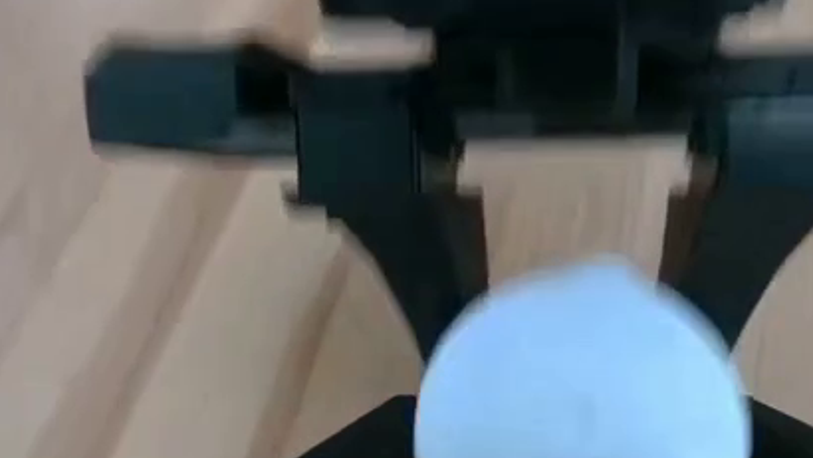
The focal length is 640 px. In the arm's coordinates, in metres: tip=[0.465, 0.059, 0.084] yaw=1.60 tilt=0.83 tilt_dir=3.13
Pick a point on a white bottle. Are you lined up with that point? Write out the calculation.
White bottle: at (585, 421)
Spot straight below the gripper: (564, 416)
Gap right in the image: about -0.003 m
Gap up in the image: about -0.012 m
Image right, in the arm's axes = (cos(yaw), sin(yaw)) = (cos(1.60), sin(1.60)) = (-0.029, 1.000)
Image up, in the arm's axes = (-sin(yaw), cos(yaw)) = (-1.000, -0.029)
Move = gap right * image right + gap up * image up = -0.003 * (-0.029, 1.000) + (-0.012) * (-1.000, -0.029) = (0.012, -0.003) m
New position = tip + move = (0.465, 0.059) + (0.012, -0.003) = (0.477, 0.056) m
Length of the move = sqrt(0.012^2 + (-0.003)^2) = 0.012 m
Lined up (within 0.02 m)? 0.012 < 0.02, so yes
